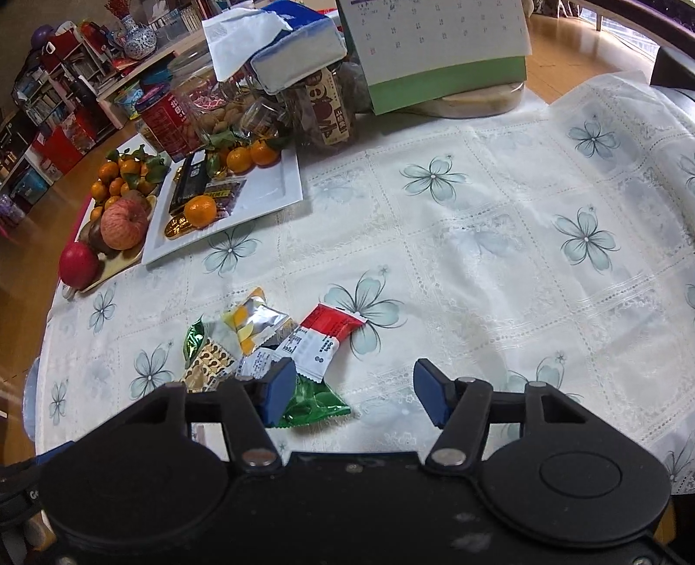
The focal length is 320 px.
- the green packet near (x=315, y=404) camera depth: 237 mm
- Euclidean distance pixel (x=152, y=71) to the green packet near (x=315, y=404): 2491 mm
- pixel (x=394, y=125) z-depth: 416 mm
